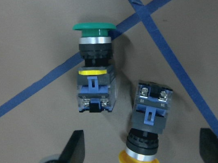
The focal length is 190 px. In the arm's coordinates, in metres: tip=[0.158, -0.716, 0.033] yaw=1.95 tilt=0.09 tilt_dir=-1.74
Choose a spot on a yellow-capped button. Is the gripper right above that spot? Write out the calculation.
Yellow-capped button: at (148, 126)
Spot straight below the gripper: (140, 131)
Gap right in the picture ~ 0.007 m
Gap up in the picture ~ 0.007 m
Picture right, in the arm's axes = (cos(yaw), sin(yaw)) = (cos(1.95), sin(1.95)) = (-0.370, 0.929)
Picture up, in the arm's axes = (-sin(yaw), cos(yaw)) = (-0.929, -0.370)
Move = gap right * picture right + gap up * picture up = 0.007 * (-0.370, 0.929) + 0.007 * (-0.929, -0.370) = (-0.009, 0.004) m
Goal = tip + move = (0.158, -0.716) + (-0.009, 0.004) = (0.149, -0.712) m
Distance to move = sqrt((-0.009)**2 + 0.004**2) = 0.010 m
Lined up (within 0.02 m)? 0.010 < 0.02, so yes
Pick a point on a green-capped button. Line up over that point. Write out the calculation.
Green-capped button: at (95, 73)
Spot straight below the gripper: (140, 131)
Gap right in the picture ~ -0.036 m
Gap up in the picture ~ 0.053 m
Picture right, in the arm's axes = (cos(yaw), sin(yaw)) = (cos(1.95), sin(1.95)) = (-0.370, 0.929)
Picture up, in the arm's axes = (-sin(yaw), cos(yaw)) = (-0.929, -0.370)
Move = gap right * picture right + gap up * picture up = -0.036 * (-0.370, 0.929) + 0.053 * (-0.929, -0.370) = (-0.036, -0.053) m
Goal = tip + move = (0.158, -0.716) + (-0.036, -0.053) = (0.122, -0.769) m
Distance to move = sqrt((-0.036)**2 + (-0.053)**2) = 0.064 m
Already lined up (within 0.02 m)? 0.064 >= 0.02, so no
